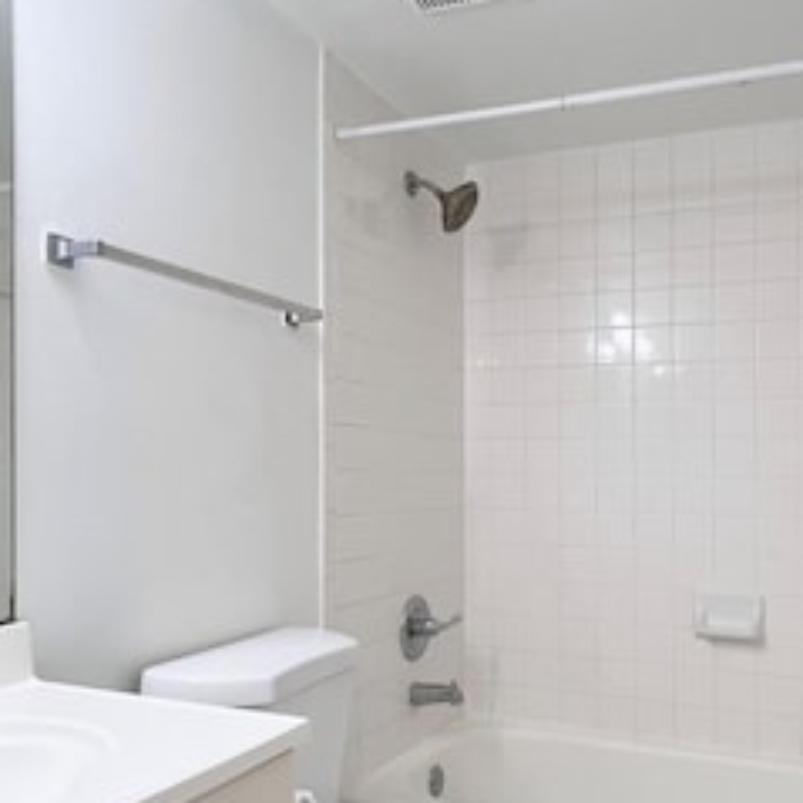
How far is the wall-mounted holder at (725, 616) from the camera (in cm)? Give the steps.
Endpoints: (693, 620), (765, 620)
Real size ≈ 19.6 cm
Apparent size = 765 - 693 = 72 px
Focal length ≈ 860 px
Distance from the camera = focal length * real size / apparent size = 860 * 19.6 / 72 = 234.1 cm
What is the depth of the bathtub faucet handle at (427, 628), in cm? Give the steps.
Endpoints: (413, 595), (413, 662)
Real size ≈ 18.0 cm
Apparent size = 662 - 595 = 67 px
Distance from the camera = focal length * real size / apparent size = 860 * 18.0 / 67 = 231.0 cm
